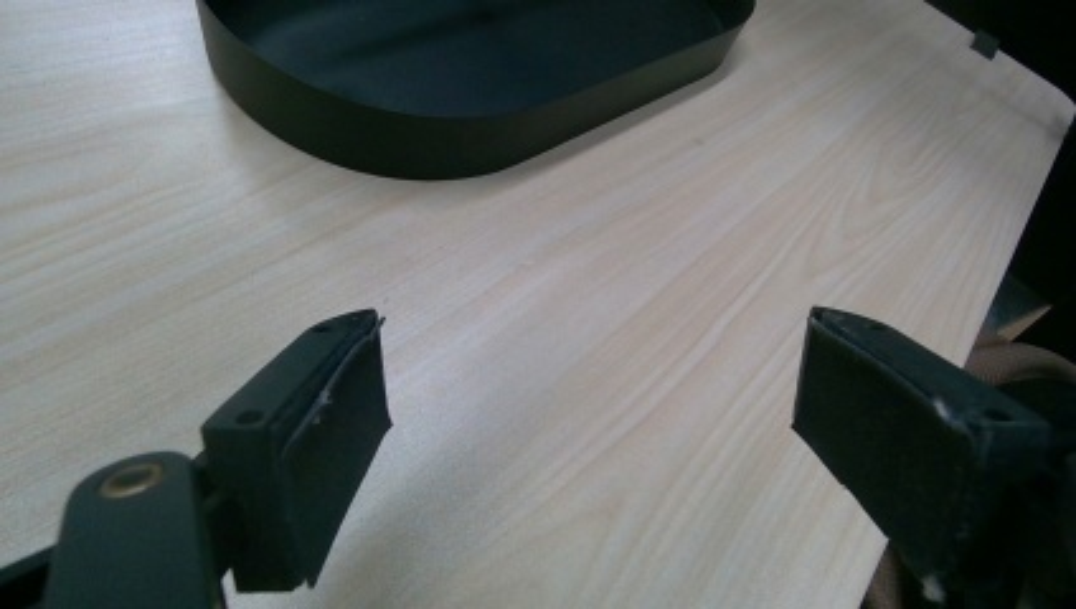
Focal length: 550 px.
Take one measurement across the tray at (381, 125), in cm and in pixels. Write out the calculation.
Physical size ≈ 19.8 cm
Edge pixels: (227, 90), (673, 90)
Apparent size = 673 - 227 = 446 px
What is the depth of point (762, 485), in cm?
17.3
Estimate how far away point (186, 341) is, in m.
0.147
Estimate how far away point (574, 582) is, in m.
0.142
